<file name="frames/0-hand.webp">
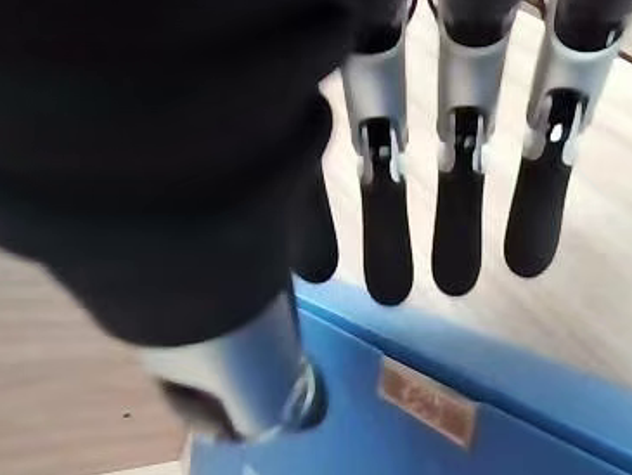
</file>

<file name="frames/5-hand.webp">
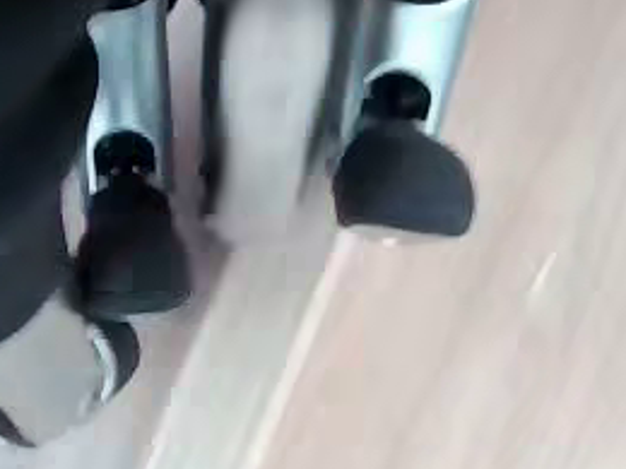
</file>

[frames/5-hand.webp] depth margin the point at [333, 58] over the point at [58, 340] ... 23 mm
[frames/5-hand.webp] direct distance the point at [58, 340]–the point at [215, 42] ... 47 mm
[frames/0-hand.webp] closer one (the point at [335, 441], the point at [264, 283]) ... the point at [264, 283]
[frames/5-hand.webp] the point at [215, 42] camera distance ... 111 mm
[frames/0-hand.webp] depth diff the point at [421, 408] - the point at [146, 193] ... 61 mm
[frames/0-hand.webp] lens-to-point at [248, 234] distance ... 81 mm
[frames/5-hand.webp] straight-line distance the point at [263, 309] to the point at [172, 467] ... 34 mm
